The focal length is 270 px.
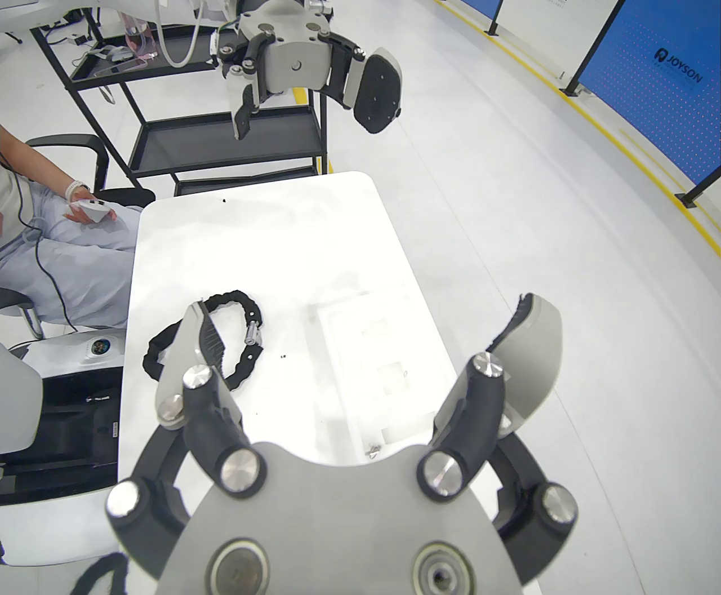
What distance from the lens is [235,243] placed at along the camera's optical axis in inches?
24.15

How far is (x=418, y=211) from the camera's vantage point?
1512 mm

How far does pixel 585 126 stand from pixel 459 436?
314.6 centimetres

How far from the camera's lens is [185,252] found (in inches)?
23.33

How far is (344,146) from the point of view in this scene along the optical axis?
173.3 centimetres

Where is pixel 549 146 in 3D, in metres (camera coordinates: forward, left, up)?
(1.916, -1.469, 1.040)

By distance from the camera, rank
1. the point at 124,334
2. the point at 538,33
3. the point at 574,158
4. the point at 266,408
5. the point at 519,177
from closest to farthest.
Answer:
the point at 266,408 < the point at 124,334 < the point at 519,177 < the point at 574,158 < the point at 538,33

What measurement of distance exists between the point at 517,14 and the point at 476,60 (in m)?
0.786

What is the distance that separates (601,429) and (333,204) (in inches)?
54.70

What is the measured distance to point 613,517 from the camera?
2.860 feet

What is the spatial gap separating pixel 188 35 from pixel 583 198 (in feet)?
7.416

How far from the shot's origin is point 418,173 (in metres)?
1.662

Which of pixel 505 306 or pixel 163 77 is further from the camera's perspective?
pixel 163 77

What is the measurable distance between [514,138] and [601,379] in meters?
1.717

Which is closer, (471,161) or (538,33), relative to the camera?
(471,161)

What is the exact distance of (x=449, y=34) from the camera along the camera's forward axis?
2820 millimetres

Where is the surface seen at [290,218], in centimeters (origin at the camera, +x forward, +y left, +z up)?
(65.5, 15.3, 16.4)

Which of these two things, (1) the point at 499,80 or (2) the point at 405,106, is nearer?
(2) the point at 405,106

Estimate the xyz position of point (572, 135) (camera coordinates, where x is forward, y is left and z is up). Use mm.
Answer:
(2017, -1757, 1202)

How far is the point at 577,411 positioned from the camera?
1058 millimetres

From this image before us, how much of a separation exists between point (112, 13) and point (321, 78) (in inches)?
173.46

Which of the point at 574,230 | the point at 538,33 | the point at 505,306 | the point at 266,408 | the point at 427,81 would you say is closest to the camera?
the point at 266,408

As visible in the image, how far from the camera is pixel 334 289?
1.882 ft
